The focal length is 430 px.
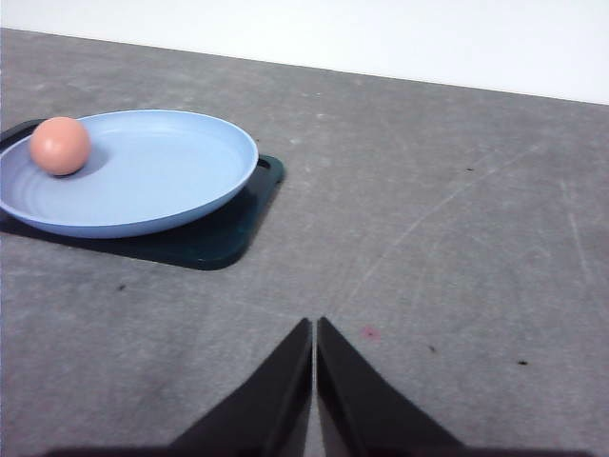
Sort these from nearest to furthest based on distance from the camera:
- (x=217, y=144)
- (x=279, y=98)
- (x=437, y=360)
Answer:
1. (x=437, y=360)
2. (x=217, y=144)
3. (x=279, y=98)

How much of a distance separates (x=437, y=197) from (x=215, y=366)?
10.23 inches

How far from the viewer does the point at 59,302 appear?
0.859 ft

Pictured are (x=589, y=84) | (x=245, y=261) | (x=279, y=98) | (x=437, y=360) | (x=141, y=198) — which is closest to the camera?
(x=437, y=360)

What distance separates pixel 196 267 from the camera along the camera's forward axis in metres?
0.297

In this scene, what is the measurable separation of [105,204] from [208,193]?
0.078m

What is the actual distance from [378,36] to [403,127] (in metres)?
0.214

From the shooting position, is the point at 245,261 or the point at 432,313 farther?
the point at 245,261

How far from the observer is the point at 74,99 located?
512 millimetres

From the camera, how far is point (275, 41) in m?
0.693

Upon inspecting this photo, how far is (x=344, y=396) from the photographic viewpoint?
0.261ft

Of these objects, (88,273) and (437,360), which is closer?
(437,360)

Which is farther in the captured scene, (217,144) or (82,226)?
(217,144)

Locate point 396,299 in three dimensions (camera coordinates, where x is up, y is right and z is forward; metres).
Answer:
(-0.049, 0.056, 0.290)

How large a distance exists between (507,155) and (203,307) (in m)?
0.392

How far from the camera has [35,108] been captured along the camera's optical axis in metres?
0.482

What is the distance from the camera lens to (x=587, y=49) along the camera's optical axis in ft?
2.088

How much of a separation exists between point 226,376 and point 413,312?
0.410 feet

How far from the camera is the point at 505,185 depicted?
43.5cm

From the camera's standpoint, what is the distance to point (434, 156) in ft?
1.558

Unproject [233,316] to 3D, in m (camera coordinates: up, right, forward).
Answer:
(-0.055, -0.049, 0.265)

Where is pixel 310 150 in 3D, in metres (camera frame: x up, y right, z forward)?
(0.082, -0.002, 0.459)

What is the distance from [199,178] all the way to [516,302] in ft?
0.868
